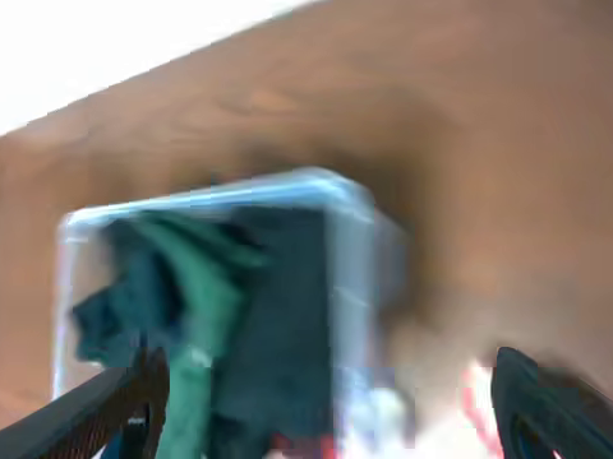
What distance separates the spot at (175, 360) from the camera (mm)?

Approximately 386 millimetres.

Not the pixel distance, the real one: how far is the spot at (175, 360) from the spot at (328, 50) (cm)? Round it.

Approximately 36 centimetres.

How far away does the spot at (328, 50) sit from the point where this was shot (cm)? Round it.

Approximately 46 centimetres.

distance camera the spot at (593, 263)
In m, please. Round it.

Approximately 0.31 metres.

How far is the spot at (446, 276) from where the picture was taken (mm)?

Approximately 370 millimetres.

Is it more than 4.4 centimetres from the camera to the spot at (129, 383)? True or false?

True.

